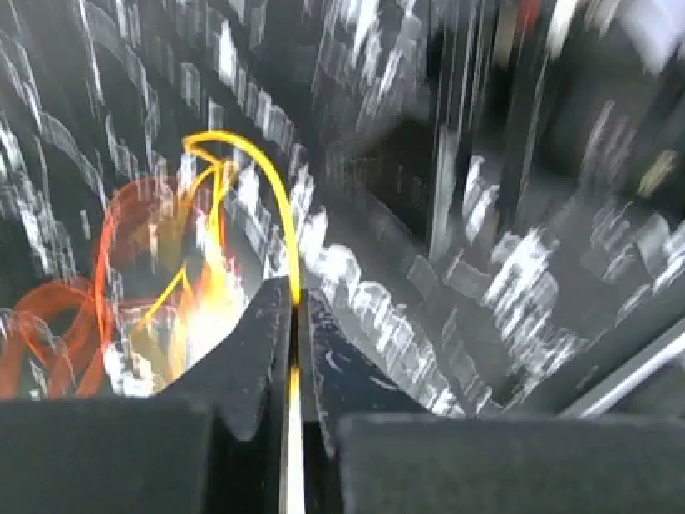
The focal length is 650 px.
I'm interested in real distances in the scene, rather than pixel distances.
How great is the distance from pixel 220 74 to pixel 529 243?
11.30 inches

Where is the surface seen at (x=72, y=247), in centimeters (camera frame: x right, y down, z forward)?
(-18.9, -0.7, 44.4)

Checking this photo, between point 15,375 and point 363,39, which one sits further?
point 363,39

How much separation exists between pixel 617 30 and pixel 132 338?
364 mm

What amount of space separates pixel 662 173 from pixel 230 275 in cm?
32.6

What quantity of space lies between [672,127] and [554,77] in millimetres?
39

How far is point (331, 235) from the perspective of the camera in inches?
19.66

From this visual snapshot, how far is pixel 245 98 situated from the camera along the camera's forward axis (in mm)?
487

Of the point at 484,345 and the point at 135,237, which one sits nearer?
the point at 135,237

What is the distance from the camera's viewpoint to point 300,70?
502 mm

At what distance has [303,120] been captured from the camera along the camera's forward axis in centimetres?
49.9

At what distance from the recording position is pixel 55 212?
0.44 meters

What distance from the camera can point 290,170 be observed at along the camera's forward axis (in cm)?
49.3

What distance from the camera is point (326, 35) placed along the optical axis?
510 mm

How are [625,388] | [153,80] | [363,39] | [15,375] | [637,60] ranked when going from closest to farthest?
[637,60]
[15,375]
[153,80]
[363,39]
[625,388]

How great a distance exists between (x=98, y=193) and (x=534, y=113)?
1.097ft

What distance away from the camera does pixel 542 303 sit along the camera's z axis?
0.55m

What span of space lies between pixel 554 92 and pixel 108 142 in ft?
1.12

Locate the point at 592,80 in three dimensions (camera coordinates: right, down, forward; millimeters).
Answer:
(81, -58, 212)

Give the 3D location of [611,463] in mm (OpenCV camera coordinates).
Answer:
(14, 10, 34)

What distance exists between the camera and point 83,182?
44.9 centimetres

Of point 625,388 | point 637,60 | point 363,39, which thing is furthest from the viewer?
point 625,388

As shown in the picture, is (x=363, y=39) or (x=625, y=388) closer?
(x=363, y=39)
